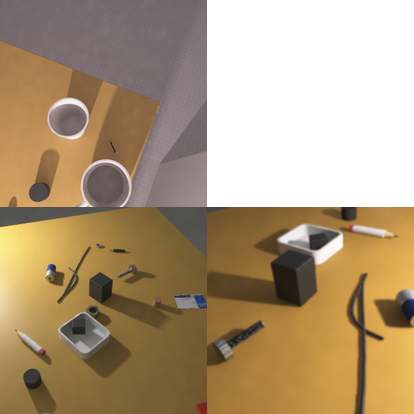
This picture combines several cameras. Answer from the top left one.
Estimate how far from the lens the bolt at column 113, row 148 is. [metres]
Roughly 0.475 metres.
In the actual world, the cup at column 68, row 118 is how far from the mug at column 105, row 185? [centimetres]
Roughly 15.7 centimetres.
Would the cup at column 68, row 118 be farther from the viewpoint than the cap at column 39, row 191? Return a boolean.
True
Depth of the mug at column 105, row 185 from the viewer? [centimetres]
Roughly 45.5 centimetres.
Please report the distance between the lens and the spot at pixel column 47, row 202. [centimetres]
Roughly 44.8 centimetres.
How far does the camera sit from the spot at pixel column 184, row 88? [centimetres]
Roughly 150.7 centimetres.
